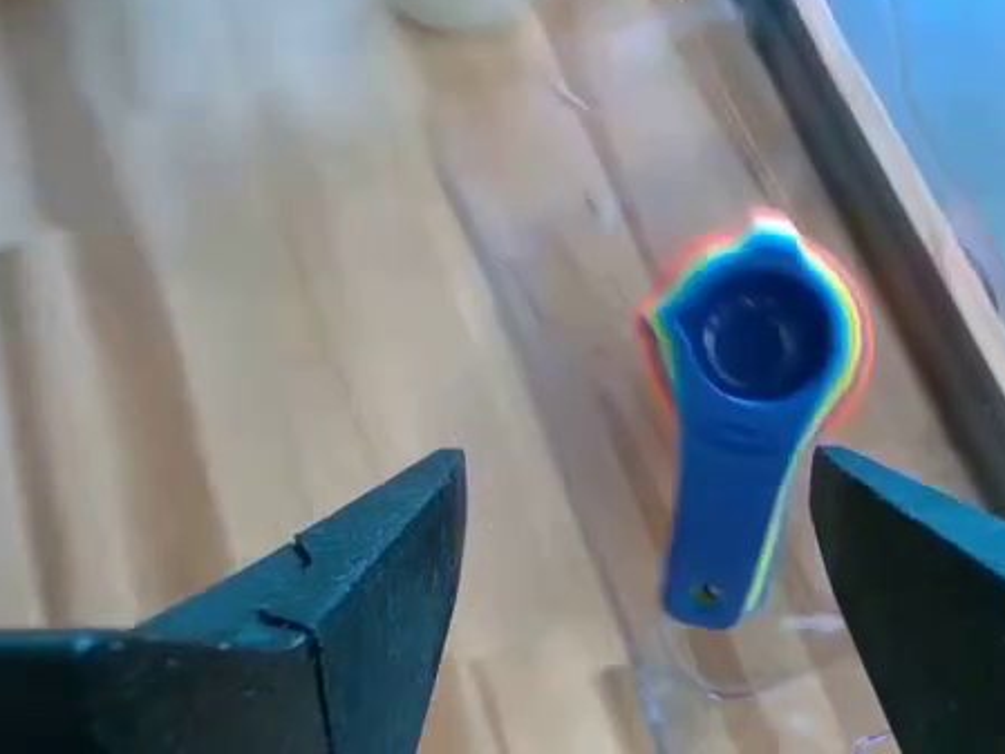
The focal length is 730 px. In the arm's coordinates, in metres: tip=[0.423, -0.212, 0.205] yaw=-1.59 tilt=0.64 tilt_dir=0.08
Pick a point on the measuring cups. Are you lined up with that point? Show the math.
Measuring cups: at (753, 363)
Spot straight below the gripper: (639, 532)
Gap right in the picture ≈ 0.039 m
Gap up in the picture ≈ 0.054 m
Picture right, in the arm's axes = (cos(yaw), sin(yaw)) = (cos(-1.59), sin(-1.59)) = (-0.019, -1.000)
Picture up, in the arm's axes = (-sin(yaw), cos(yaw)) = (1.000, -0.019)
Move = gap right · picture right + gap up · picture up = 0.039 · (-0.019, -1.000) + 0.054 · (1.000, -0.019) = (0.053, -0.040) m
Goal = tip + move = (0.423, -0.212) + (0.053, -0.040) = (0.476, -0.252) m
Length of the move = √(0.053² + (-0.040)²) = 0.066 m
Lined up (within 0.02 m)? 0.066 ≥ 0.02, so no
